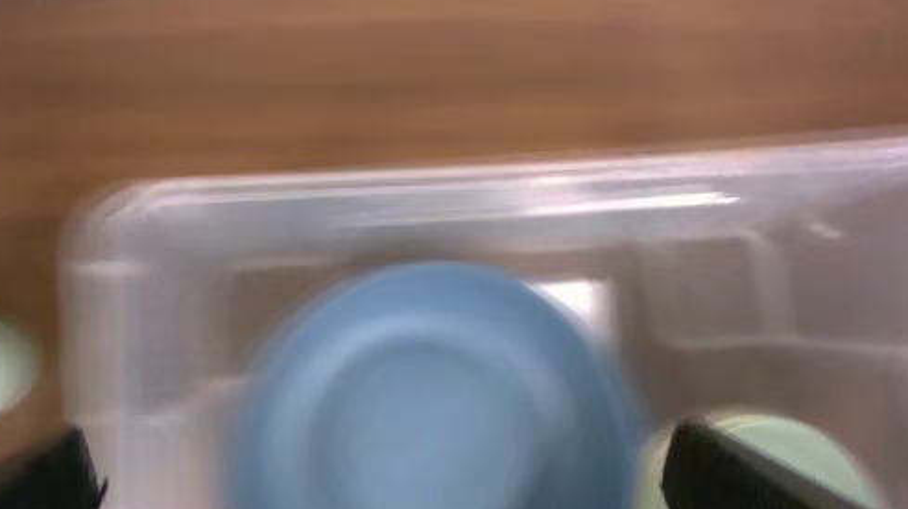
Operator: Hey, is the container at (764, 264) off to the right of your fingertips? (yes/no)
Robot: yes
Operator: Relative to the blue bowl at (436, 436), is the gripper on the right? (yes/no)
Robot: no
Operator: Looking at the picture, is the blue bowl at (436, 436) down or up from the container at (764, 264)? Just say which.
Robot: down
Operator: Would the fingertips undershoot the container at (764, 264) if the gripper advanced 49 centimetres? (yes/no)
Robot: no
